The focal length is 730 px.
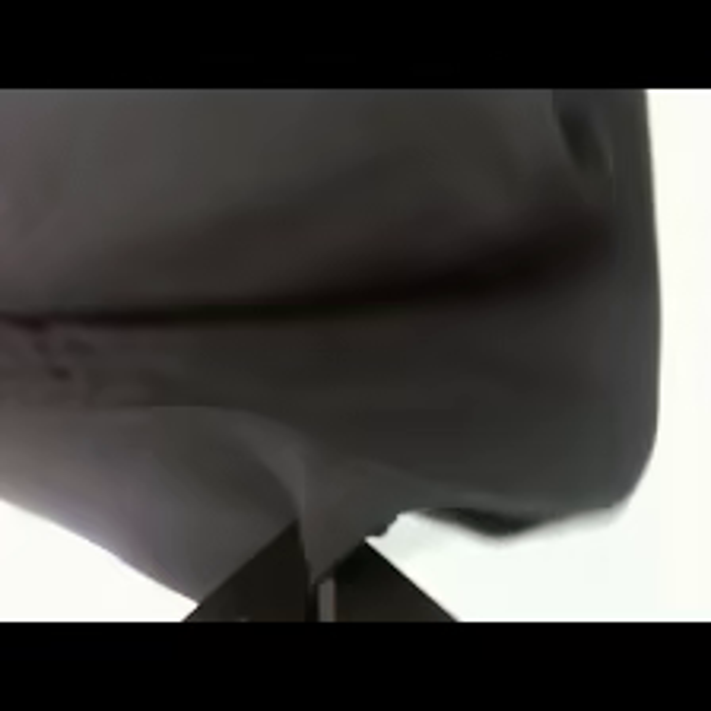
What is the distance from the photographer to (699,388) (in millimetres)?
200

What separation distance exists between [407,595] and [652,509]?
0.114m

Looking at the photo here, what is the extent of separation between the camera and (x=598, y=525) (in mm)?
232

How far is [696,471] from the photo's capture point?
20.6 centimetres

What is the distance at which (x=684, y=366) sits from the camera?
0.661 feet

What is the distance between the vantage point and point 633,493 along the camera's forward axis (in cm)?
22.3

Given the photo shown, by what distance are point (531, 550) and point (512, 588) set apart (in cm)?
1.9

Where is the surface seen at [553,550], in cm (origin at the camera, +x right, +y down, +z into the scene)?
(8.3, 5.3, 24.6)

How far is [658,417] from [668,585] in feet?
0.166

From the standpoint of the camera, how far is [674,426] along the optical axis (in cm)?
20.8

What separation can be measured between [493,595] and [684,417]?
99 mm

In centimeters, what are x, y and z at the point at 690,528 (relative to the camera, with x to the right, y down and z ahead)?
(11.0, 3.9, 21.1)

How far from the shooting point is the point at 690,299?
0.196 meters

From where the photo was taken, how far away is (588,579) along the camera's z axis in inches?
9.39

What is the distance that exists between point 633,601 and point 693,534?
1.26 inches

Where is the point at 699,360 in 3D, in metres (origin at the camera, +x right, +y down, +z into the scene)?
(0.106, -0.009, 0.198)

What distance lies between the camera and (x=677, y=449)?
20.9 cm
